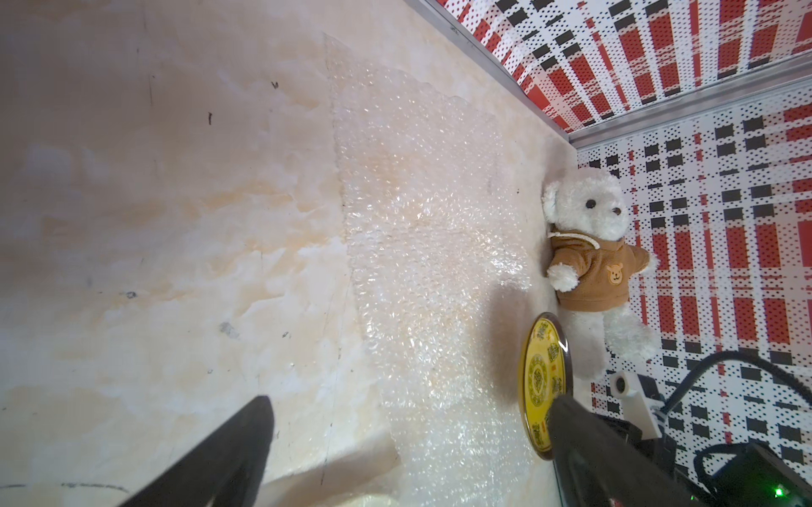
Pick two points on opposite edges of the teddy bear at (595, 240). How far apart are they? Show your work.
Actual span ≈ 30.9 cm
Edges: (576, 170), (627, 358)
Apparent span = √((627 − 576)² + (358 − 170)²) = 195 px
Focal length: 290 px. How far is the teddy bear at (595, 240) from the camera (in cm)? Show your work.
Distance from the camera = focal length × actual span / apparent span = 290 × 30.9 / 195 = 46.0 cm
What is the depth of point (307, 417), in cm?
18.7
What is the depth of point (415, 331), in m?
0.260
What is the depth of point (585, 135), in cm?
64.1
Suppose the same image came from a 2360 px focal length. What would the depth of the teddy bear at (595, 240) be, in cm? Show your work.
Distance from the camera = focal length × actual span / apparent span = 2360 × 30.9 / 195 = 374.0 cm
